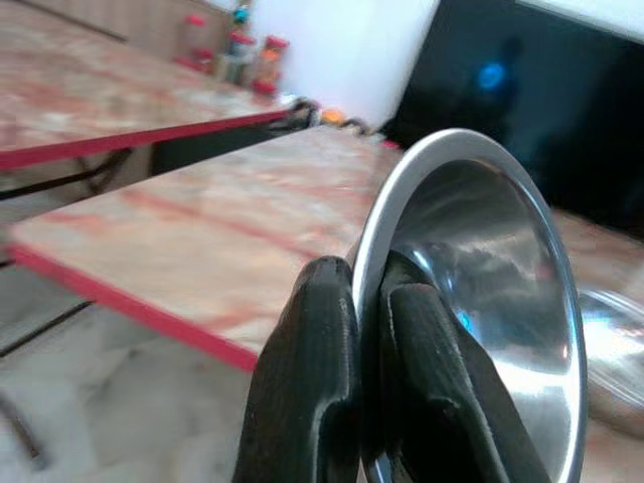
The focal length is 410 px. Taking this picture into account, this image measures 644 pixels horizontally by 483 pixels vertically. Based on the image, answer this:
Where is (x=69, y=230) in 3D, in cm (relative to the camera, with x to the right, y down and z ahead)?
(-18.6, -0.9, 29.3)

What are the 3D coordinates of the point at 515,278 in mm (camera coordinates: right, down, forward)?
(71, 13, 156)

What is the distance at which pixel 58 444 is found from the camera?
85.8 centimetres

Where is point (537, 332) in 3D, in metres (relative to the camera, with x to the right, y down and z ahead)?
(0.079, 0.034, 0.155)

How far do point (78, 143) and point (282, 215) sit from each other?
248 mm

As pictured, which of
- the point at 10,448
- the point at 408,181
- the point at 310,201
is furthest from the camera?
the point at 10,448

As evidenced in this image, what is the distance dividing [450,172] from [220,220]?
0.299 m

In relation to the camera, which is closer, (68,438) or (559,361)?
(559,361)

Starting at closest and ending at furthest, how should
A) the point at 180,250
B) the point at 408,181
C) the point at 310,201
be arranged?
the point at 408,181
the point at 180,250
the point at 310,201

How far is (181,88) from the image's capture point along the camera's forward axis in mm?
941

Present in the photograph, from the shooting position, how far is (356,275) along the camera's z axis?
0.264 ft

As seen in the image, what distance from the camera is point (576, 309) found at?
0.508ft

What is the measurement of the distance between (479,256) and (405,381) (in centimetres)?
10.4

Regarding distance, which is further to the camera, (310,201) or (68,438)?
(68,438)

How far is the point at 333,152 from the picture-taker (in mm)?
836

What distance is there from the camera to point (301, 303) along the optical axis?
0.228 feet

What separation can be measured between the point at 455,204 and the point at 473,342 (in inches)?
3.26

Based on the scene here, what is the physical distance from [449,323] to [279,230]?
34.9 centimetres

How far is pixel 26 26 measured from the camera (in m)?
1.026

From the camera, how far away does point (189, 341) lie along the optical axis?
0.854 ft

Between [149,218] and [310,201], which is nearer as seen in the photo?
[149,218]

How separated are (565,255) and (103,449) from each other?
1.021 meters

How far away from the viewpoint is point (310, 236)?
41.7 centimetres
